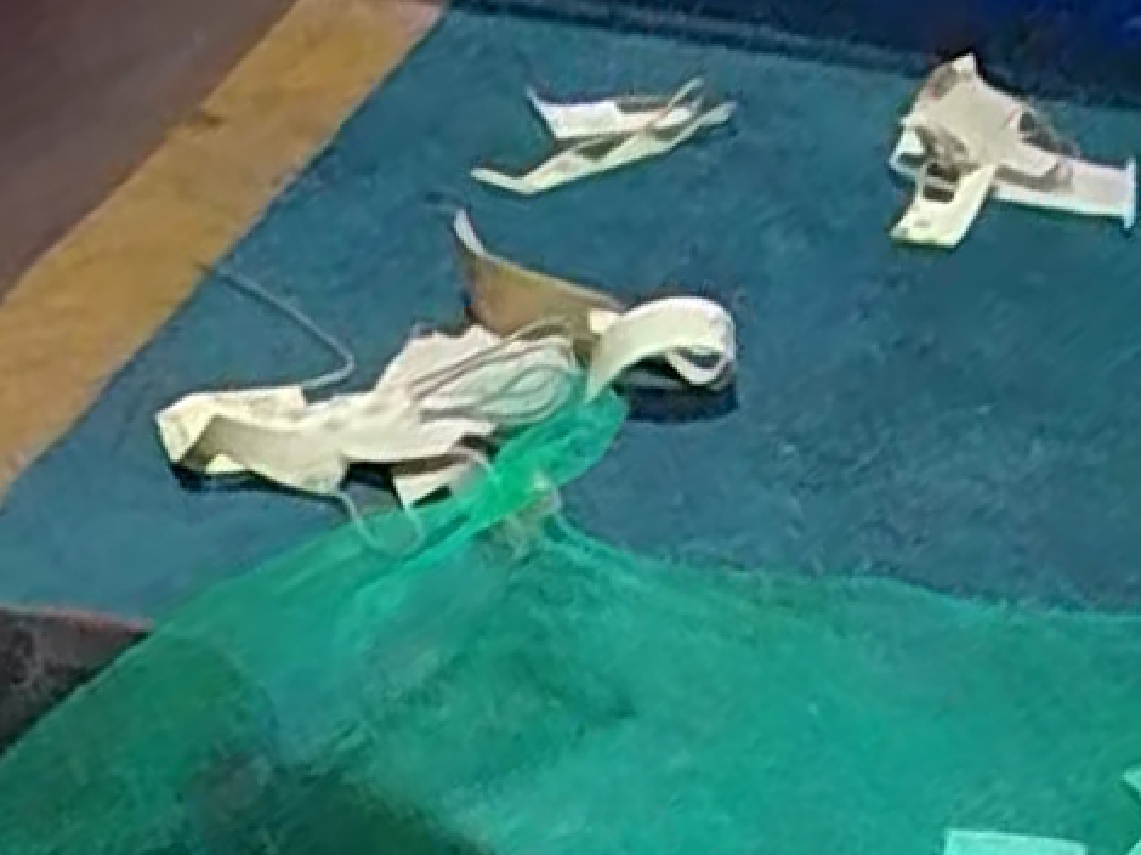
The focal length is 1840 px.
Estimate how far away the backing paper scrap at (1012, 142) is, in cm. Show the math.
Endpoints: (889, 165), (1136, 165)
Real size: about 13.9 cm
Size in the image = 1136 - 889 = 247 px
Depth = focal length * real size / size in the image = 1840 * 13.9 / 247 = 103.5 cm
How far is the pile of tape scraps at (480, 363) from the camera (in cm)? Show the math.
Endpoints: (198, 480), (686, 296)
Real size: about 22.9 cm
Size in the image = sqrt((686 - 198)^2 + (480 - 296)^2) = 522 px
Depth = focal length * real size / size in the image = 1840 * 22.9 / 522 = 80.7 cm
